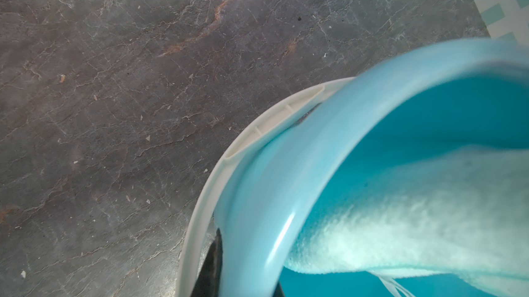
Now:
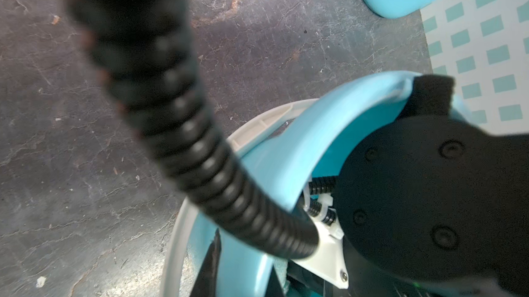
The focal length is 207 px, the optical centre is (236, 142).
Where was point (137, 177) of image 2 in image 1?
[148, 201]
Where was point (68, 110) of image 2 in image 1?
[82, 152]
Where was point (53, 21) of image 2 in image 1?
[61, 79]
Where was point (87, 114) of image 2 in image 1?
[97, 152]
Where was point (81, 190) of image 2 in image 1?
[101, 219]
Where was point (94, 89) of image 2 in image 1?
[100, 130]
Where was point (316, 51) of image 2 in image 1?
[316, 35]
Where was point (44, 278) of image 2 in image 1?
out of view
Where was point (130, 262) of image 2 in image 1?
[152, 280]
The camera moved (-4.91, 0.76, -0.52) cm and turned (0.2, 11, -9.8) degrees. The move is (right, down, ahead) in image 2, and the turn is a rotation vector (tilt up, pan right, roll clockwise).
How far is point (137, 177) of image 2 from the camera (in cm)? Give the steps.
Match in image 1: (148, 201)
Lens distortion: small
Corrected for the turn = (148, 201) rotated by (-0.2, -11, 9.8) degrees = (86, 187)
Shift in x = 86 - 137 = -51 px
Pixels from centre = 86 - 236 = -150 px
Depth = (focal length * move right - pixels from centre * move ahead) / shift = (207 * (-4.91) - (-150) * (-0.52)) / (-51) = (-1016.37 - 78) / (-51) = -1094.37 / (-51) = 21.5 cm
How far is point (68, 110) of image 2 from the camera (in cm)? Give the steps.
Match in image 1: (82, 152)
Lens distortion: small
Corrected for the turn = (82, 152) rotated by (-0.2, -11, 9.8) degrees = (10, 119)
Shift in x = 10 - 68 = -58 px
Pixels from centre = 10 - 236 = -226 px
Depth = (focal length * move right - pixels from centre * move ahead) / shift = (207 * (-4.91) - (-226) * (-0.52)) / (-58) = (-1016.37 - 117.52) / (-58) = -1133.89 / (-58) = 19.5 cm
